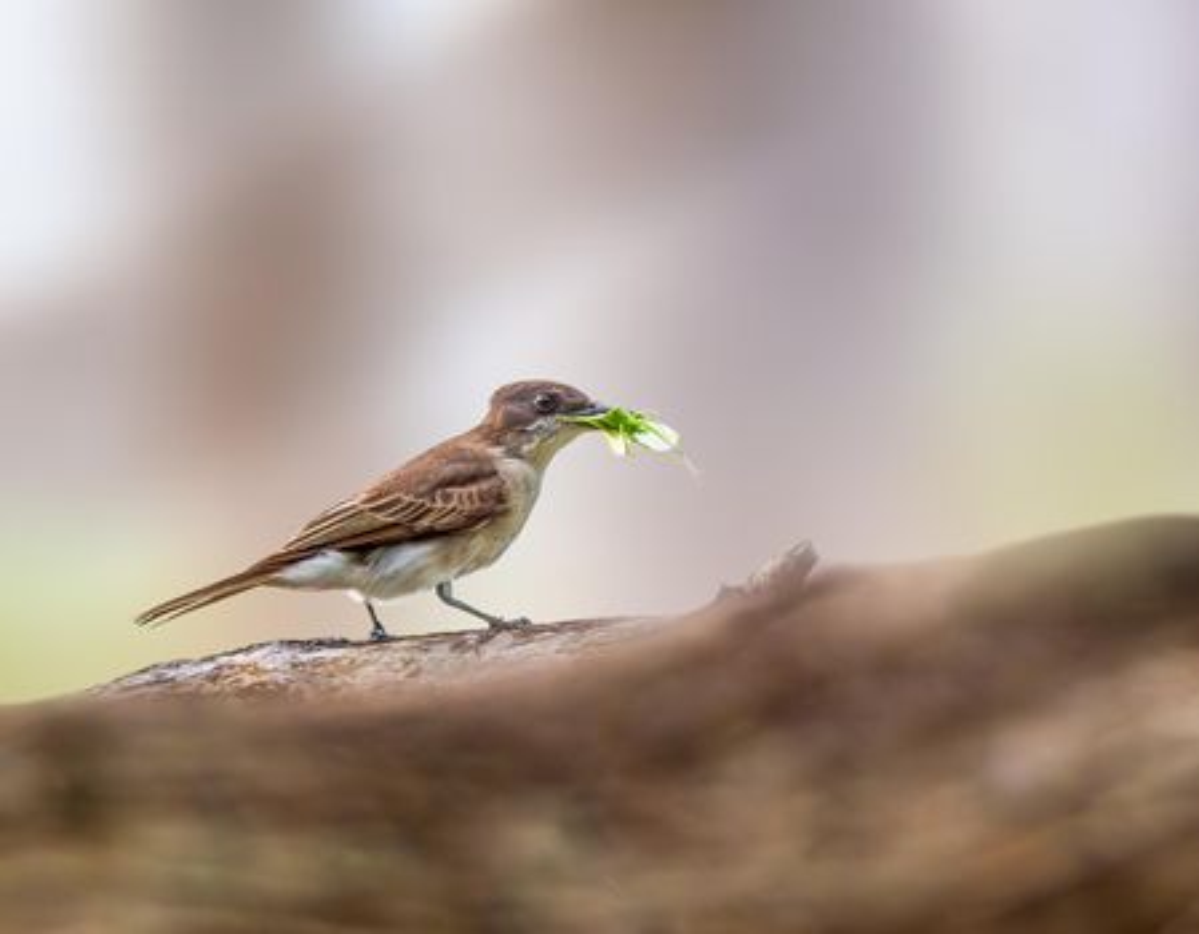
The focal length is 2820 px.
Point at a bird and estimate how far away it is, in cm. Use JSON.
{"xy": [425, 513], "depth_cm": 81.6}
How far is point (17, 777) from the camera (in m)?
0.518
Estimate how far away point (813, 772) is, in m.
0.518
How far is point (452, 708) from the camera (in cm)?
52.4
